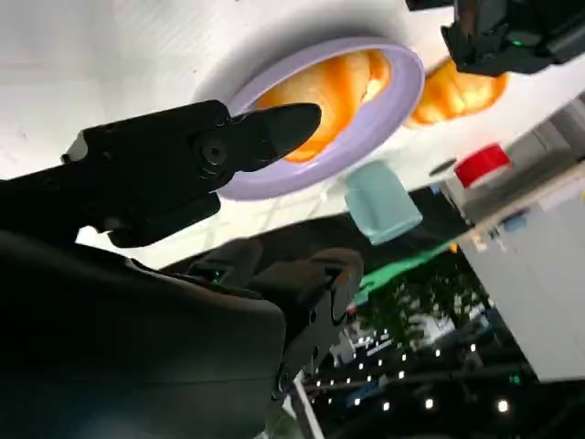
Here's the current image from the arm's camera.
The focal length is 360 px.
Calculate the distance from the point at x=423, y=111 to the point located at x=381, y=201.
=> 0.148 m.
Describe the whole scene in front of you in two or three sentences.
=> Black robot grippers reach in over a white tabletop, where a light purple oval dish holds a golden-brown bread-like item and another similar item lies nearby. A pale blue-green object and a red round object are also in view. Beyond the table, the background is dark, with greenery and rows of small bright lights.
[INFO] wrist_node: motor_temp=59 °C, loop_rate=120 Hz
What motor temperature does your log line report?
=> 59 °C
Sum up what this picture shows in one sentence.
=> Black robot grippers are working around a purple dish of bread-like food on a white table, with a second piece lying beside it.
From where this photo was taken, how far away is the point located at x=381, y=201?
=> 0.463 m.
Give me the depth of the point at x=346, y=117.
=> 0.241 m.
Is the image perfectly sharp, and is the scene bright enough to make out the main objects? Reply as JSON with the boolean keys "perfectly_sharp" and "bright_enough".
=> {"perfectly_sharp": false, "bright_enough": true}
